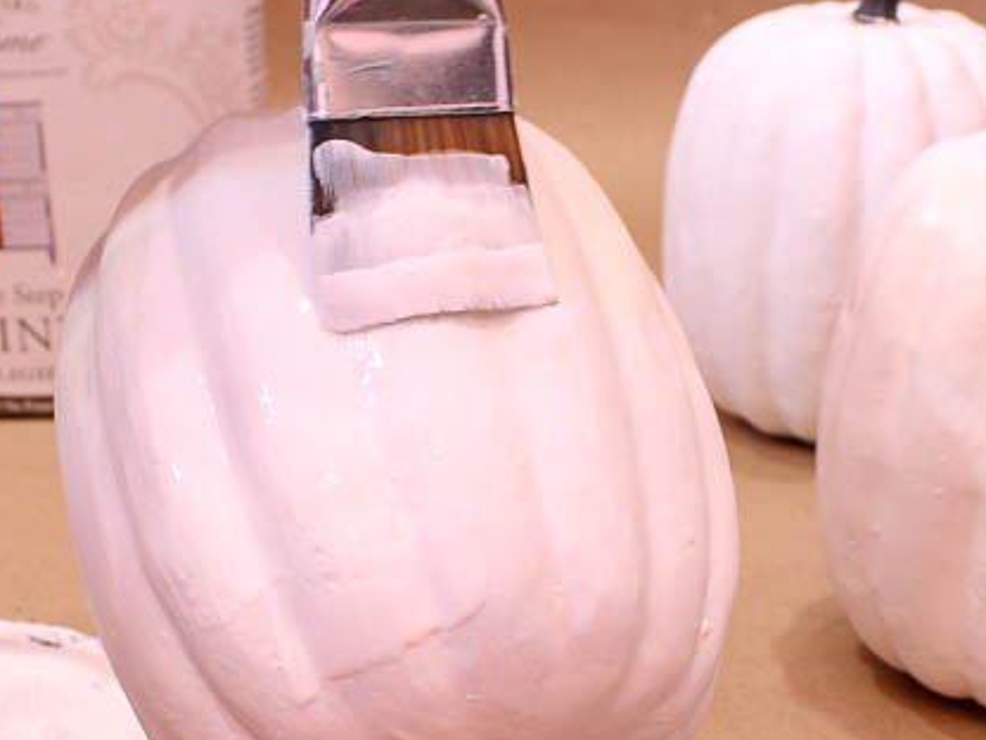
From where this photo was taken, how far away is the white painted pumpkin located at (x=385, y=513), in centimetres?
43.0
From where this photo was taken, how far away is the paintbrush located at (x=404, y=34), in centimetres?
43.8
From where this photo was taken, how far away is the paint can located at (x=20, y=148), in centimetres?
76.3
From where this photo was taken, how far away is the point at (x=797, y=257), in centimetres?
76.4
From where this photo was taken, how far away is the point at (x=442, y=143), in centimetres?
43.9
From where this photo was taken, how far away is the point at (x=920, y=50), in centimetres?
76.8
